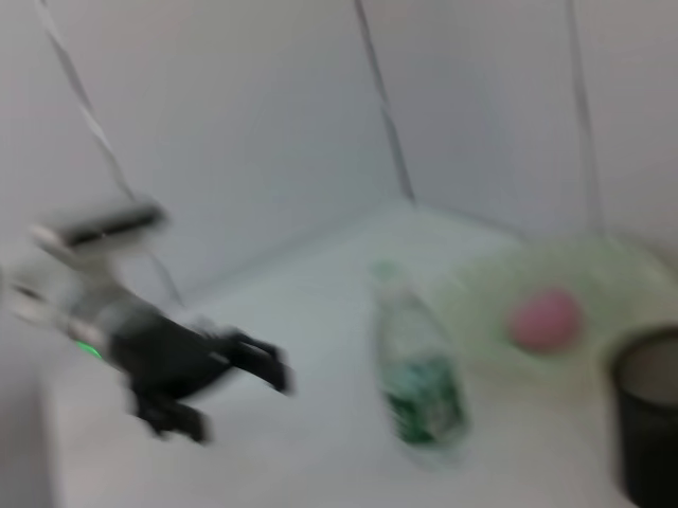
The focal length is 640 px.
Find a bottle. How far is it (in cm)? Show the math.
Pixel: (417, 376)
Edges: (379, 368), (451, 353)
Apparent span = √((451 − 379)² + (368 − 353)²) = 74 px
Actual span ≈ 5.4 cm
Distance from the camera = focal length × actual span / apparent span = 640 × 5.4 / 74 = 46.7 cm
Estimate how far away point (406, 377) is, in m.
0.460
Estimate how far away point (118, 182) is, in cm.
86.4
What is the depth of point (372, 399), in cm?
62.0
